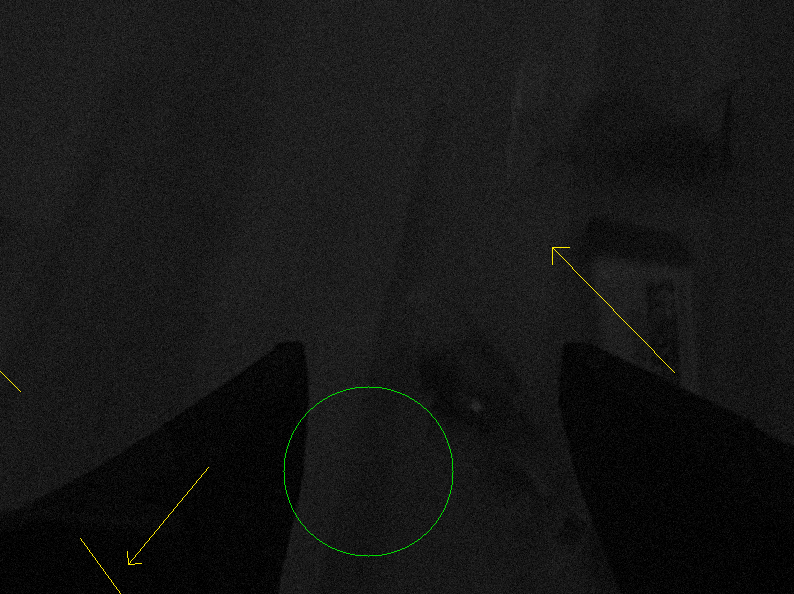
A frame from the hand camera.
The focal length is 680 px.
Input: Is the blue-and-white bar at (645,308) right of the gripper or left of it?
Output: right
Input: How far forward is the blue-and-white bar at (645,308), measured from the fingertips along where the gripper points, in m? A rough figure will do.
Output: 0.07
